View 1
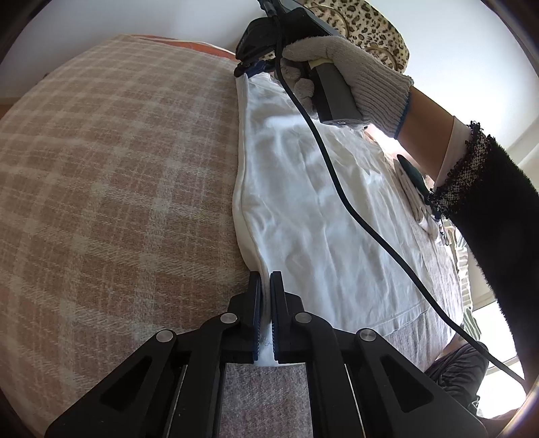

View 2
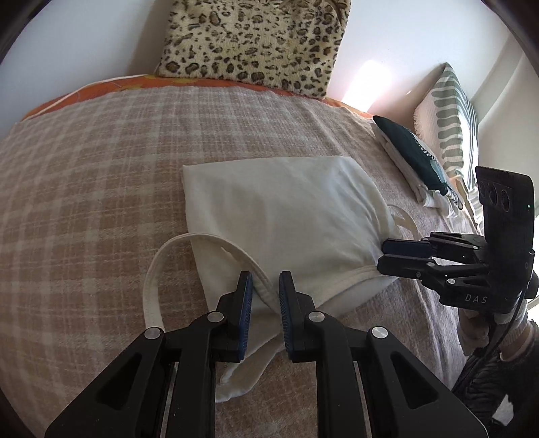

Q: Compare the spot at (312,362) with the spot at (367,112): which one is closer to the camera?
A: The spot at (312,362)
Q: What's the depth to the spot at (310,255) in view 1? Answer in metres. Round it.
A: Roughly 0.16 meters
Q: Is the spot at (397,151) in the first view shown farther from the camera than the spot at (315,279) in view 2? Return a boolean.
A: True
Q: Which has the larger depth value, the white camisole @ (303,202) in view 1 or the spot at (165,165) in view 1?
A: The white camisole @ (303,202) in view 1
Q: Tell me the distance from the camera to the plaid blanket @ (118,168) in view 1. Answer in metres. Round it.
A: Roughly 0.12 meters
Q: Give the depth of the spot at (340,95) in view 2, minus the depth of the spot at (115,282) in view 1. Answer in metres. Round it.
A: 0.46 meters
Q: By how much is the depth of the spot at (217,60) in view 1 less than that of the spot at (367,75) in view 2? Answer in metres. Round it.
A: 0.19 meters
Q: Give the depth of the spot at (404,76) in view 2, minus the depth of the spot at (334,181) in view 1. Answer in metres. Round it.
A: 0.26 meters
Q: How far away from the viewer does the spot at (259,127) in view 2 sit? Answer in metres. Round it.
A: Roughly 0.25 meters
